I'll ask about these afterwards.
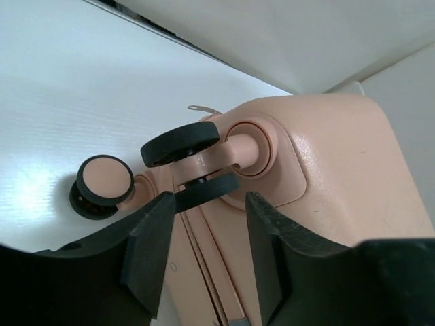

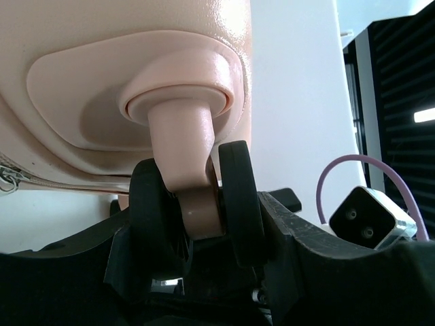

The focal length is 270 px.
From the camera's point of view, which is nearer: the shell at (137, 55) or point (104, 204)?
The shell at (137, 55)
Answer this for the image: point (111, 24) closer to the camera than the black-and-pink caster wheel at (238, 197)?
Yep
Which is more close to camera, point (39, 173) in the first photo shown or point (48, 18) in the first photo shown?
Point (39, 173) in the first photo shown
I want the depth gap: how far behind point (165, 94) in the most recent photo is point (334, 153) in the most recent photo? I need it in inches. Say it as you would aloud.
Twenty-six inches
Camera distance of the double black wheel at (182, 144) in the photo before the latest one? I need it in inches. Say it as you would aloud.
Six inches
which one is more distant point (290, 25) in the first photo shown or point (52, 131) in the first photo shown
Point (290, 25) in the first photo shown
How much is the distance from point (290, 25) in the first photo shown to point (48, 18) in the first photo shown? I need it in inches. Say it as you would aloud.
Sixteen inches
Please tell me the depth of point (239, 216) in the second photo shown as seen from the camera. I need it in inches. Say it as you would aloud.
Four inches
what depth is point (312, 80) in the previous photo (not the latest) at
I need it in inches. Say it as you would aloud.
Twenty-nine inches
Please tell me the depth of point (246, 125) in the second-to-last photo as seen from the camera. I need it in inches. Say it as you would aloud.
Eight inches
